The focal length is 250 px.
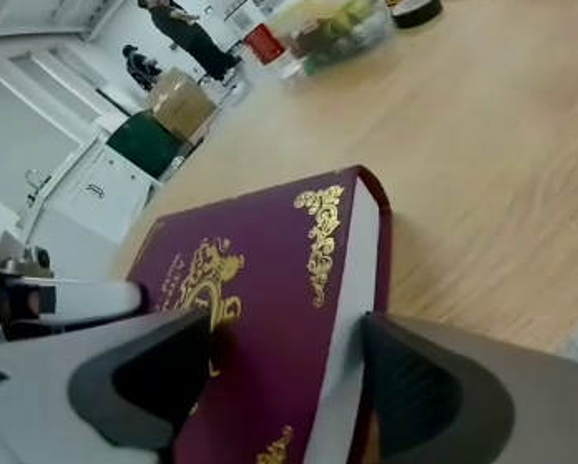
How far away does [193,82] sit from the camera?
7.423 feet

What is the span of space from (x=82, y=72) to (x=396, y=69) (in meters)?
4.741

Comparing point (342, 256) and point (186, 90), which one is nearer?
point (342, 256)

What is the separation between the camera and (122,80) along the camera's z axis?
3670 mm

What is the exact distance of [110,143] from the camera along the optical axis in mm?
1920

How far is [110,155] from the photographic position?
1719mm

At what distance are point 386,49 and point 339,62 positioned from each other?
63 millimetres

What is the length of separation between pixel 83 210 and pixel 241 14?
1.536m

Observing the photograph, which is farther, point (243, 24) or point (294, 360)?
point (243, 24)

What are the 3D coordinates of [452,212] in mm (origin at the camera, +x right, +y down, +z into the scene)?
(80, -7, 110)

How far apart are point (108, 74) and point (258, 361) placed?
541.8 centimetres

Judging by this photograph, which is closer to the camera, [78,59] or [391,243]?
[391,243]

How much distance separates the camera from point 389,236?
126 millimetres

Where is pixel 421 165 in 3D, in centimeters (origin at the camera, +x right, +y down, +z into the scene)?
(7.8, -3.7, 13.3)

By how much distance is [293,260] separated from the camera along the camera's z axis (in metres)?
0.097

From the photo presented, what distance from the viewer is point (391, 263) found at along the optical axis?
0.122 m

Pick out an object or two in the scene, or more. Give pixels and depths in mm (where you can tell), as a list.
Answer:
- book (249, 305): 100 mm
- tub (331, 20): 205 mm
- worktop (540, 155)

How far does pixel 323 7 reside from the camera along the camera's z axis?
193 millimetres
